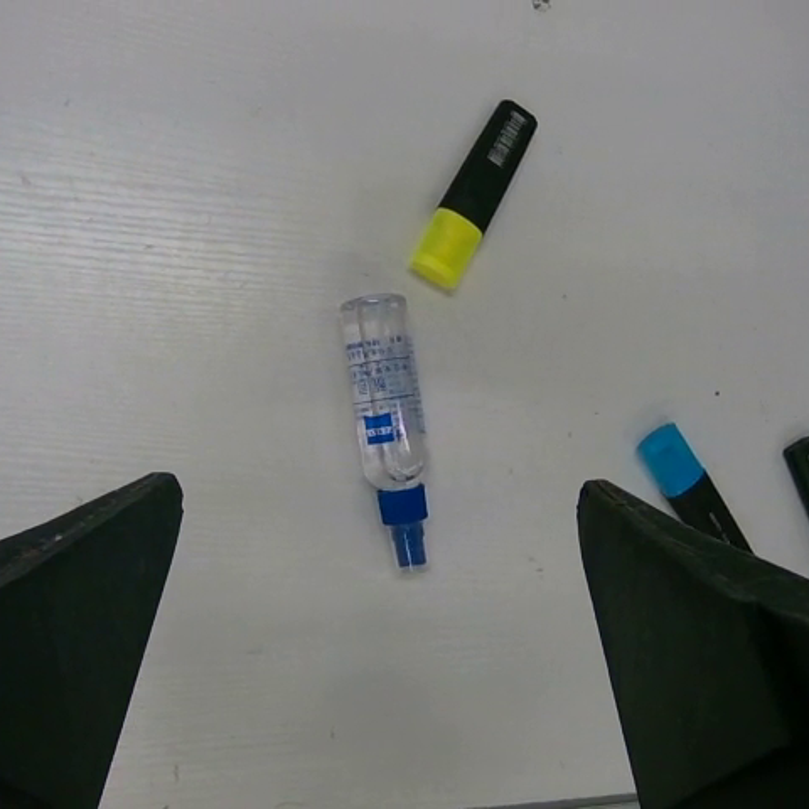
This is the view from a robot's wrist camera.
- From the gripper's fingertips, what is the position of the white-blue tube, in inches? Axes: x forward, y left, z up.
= [5.9, 0.1, 0.8]
